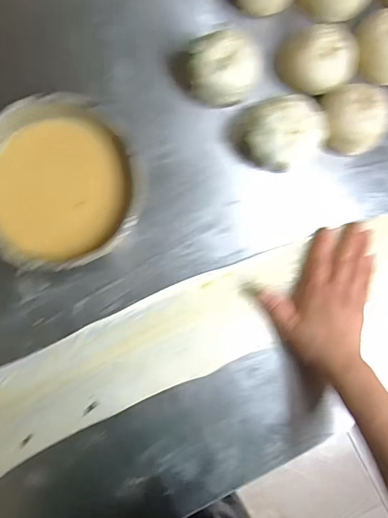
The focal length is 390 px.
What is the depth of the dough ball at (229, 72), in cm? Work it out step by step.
Edge pixels: (225, 28), (225, 107)
Physical span ≈ 8.9 cm
Apparent span = 107 − 28 = 79 px
Depth = focal length × physical span / apparent span = 390 × 8.9 / 79 = 43.9 cm
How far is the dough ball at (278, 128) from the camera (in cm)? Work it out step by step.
Edge pixels: (239, 133), (327, 133)
Physical span ≈ 9.9 cm
Apparent span = 327 − 239 = 88 px
Depth = focal length × physical span / apparent span = 390 × 9.9 / 88 = 43.9 cm
